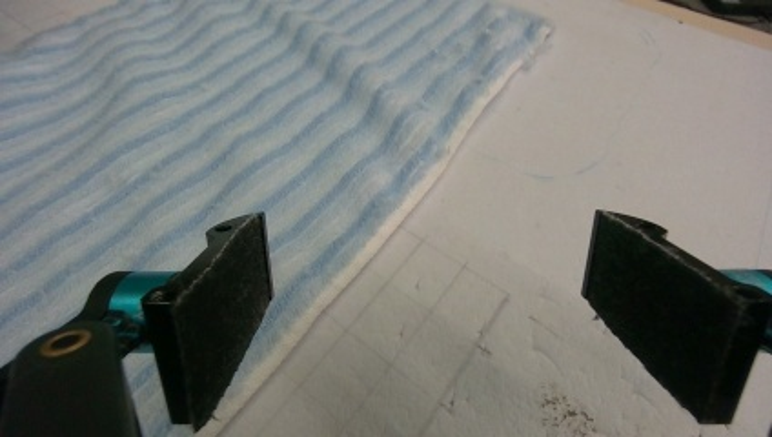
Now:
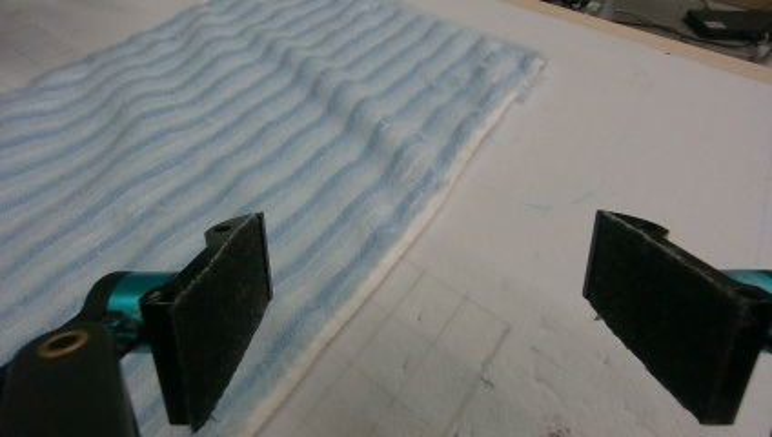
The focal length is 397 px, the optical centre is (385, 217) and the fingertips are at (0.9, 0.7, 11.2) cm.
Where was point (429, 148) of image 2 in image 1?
[430, 116]
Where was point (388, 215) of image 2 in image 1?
[387, 183]
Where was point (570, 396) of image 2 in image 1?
[568, 364]
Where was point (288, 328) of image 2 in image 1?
[284, 294]
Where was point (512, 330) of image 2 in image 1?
[510, 299]
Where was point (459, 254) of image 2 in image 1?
[459, 222]
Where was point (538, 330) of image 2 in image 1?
[536, 300]
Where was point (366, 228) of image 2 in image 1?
[365, 196]
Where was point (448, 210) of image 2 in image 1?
[448, 178]
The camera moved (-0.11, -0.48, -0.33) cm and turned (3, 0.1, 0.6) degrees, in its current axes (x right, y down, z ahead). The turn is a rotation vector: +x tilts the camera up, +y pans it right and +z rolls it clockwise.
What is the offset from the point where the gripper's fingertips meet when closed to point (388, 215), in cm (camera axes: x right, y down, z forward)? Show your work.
Match in image 1: (387, 183)
Lens distortion: small
With the camera's turn undone = (387, 183) rotated by (-3, -0.1, -0.6) degrees = (386, 204)
Disparity in y = 204 - 215 = -11 px
Pixels from centre = 204 - 217 = -13 px
Depth = (focal length * move down - pixels from centre * move ahead) / disparity = (397 * (-0.48) - (-13) * (-0.33)) / (-11) = (-190.56 - 4.29) / (-11) = -194.85 / (-11) = 17.7 cm
Right of the camera = (x - centre x) * depth / focal length = (388 - 385) * 17.7 / 397 = 0.1 cm
Down from the camera = (y - centre y) * depth / focal length = (215 - 217) * 17.7 / 397 = -0.1 cm
Offset = (right, down, depth) - fingertips = (0.1, -0.1, 17.7) - (0.9, 0.7, 11.2) = (-0.8, -0.8, 6.5) cm
Would closing now pinch that exact spot? no
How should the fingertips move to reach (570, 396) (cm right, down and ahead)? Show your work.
Match in image 1: (568, 364)
Lens distortion: small
With the camera's turn undone = (568, 364) rotated by (-3, -0.1, -0.6) degrees = (573, 386)
Disparity in y = 386 - 396 = -10 px
Pixels from centre = 386 - 217 = 169 px
Depth = (focal length * move down - pixels from centre * move ahead) / disparity = (397 * (-0.48) - 169 * (-0.33)) / (-10) = (-190.56 - (-55.77)) / (-10) = -134.79 / (-10) = 13.5 cm
Right of the camera = (x - centre x) * depth / focal length = (570 - 385) * 13.5 / 397 = 6.3 cm
Down from the camera = (y - centre y) * depth / focal length = (396 - 217) * 13.5 / 397 = 6.1 cm
Offset = (right, down, depth) - fingertips = (6.3, 6.1, 13.5) - (0.9, 0.7, 11.2) = (5.4, 5.4, 2.3) cm
Would closing now pinch that exact spot? no
